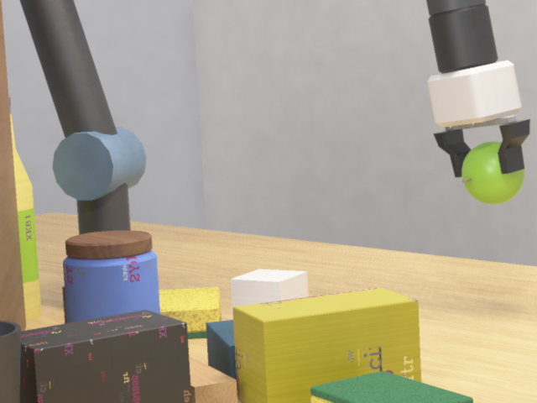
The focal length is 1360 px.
| camera depth of the jar @ (110, 274) (meters) | 1.19 |
| camera depth of the box @ (323, 342) (meters) | 1.01 |
| depth of the spot at (526, 128) (meters) | 1.26 |
